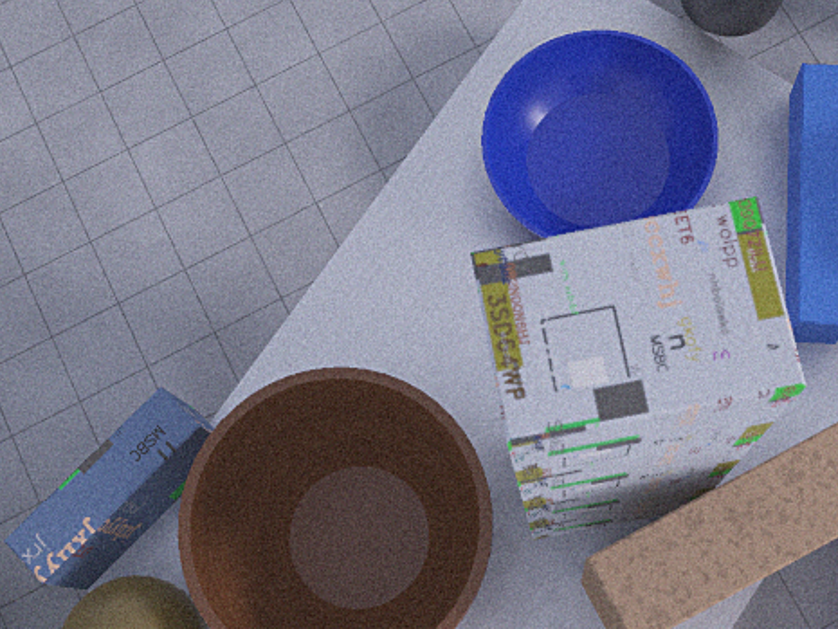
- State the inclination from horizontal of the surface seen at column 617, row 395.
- 0°
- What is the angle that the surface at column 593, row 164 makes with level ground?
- 0°
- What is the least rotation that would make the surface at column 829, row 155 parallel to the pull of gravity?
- 90°
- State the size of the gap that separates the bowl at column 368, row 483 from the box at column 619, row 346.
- 1.2 centimetres
